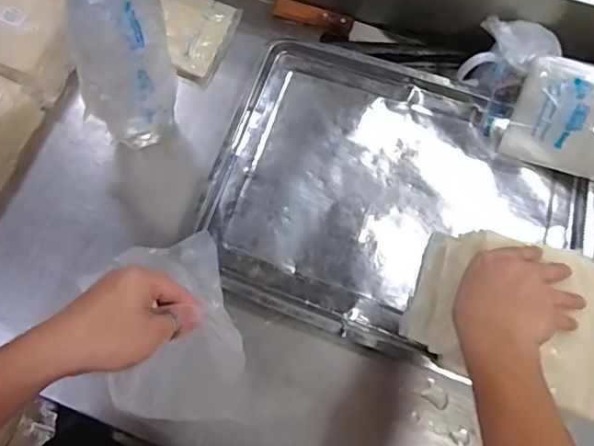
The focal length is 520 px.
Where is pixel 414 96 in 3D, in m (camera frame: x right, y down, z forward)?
(0.169, -0.192, 0.789)

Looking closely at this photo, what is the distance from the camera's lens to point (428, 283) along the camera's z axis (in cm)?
71.0

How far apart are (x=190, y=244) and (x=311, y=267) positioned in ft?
0.512

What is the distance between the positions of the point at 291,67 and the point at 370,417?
48.8 cm

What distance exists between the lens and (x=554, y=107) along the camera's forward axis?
2.365 ft

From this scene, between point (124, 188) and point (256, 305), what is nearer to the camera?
point (256, 305)

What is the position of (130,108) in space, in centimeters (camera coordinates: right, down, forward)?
(-19.9, -13.6, 58.7)

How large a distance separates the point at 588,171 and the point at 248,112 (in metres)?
0.462

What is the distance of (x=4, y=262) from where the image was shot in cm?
66.2

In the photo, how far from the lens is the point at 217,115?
76.3 cm

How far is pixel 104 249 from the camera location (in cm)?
68.4

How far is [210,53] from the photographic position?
77.9cm

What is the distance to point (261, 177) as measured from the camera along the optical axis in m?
0.719

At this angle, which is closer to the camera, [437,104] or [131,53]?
[131,53]

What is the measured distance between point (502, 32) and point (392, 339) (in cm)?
43.9

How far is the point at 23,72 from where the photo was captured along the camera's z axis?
2.228ft

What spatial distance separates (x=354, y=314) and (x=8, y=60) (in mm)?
589

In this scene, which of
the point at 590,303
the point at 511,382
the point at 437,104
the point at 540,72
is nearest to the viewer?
the point at 511,382

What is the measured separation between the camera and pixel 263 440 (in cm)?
64.5

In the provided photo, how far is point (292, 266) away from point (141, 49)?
332 millimetres

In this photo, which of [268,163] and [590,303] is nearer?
[590,303]

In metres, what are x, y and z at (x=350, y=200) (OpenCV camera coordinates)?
(0.068, -0.034, 0.728)

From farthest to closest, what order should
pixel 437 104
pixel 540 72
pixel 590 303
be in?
pixel 437 104 → pixel 540 72 → pixel 590 303
